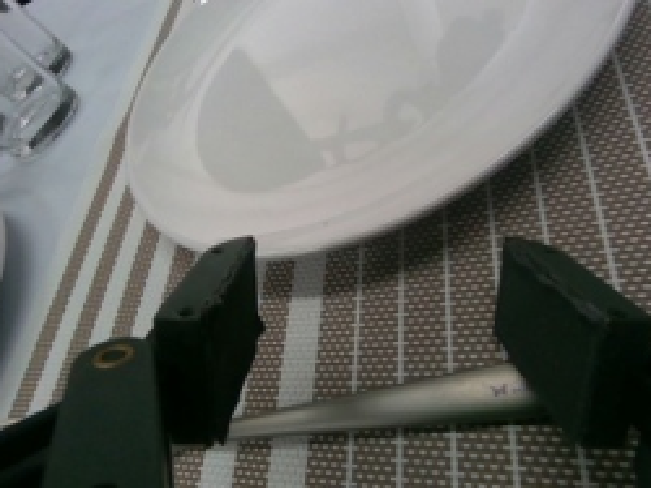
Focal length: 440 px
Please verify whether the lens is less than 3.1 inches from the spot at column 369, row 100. Nope.
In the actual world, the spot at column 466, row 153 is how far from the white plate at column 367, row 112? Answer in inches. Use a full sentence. The white plate at column 367, row 112 lies at a distance from the spot at column 466, row 153 of about 2.2 inches.
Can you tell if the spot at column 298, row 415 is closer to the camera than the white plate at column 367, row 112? Yep.
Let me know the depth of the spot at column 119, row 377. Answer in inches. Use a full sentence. Measured from the camera, the spot at column 119, row 377 is 2.5 inches away.
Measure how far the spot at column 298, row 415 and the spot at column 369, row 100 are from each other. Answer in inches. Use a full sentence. The Euclidean distance from the spot at column 298, row 415 to the spot at column 369, row 100 measures 4.3 inches.
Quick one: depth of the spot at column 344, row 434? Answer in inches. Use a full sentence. The distance between the lens and the spot at column 344, row 434 is 4.4 inches.
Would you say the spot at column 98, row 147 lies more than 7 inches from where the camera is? Yep.
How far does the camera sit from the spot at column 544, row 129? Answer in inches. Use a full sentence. Along the camera's viewing axis, the spot at column 544, row 129 is 4.1 inches out.
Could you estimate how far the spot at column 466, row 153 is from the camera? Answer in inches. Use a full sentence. Along the camera's viewing axis, the spot at column 466, row 153 is 4.3 inches out.
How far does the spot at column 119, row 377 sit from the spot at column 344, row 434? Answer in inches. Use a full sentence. Between the spot at column 344, row 434 and the spot at column 119, row 377, the distance is 2.6 inches.
